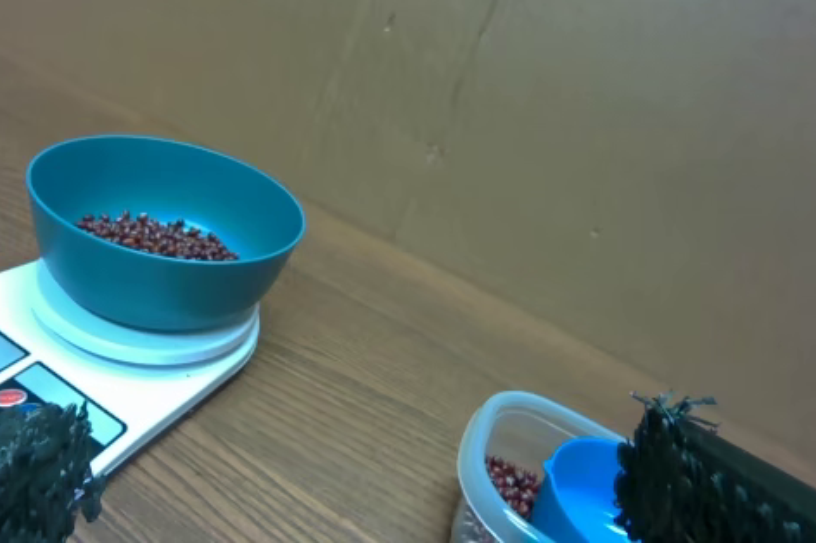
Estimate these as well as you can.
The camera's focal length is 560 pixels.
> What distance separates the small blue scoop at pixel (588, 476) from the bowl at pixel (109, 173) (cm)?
36.5
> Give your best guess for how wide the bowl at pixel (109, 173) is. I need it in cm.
13.7
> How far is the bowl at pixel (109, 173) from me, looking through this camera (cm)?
39.9
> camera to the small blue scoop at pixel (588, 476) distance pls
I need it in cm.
30.9
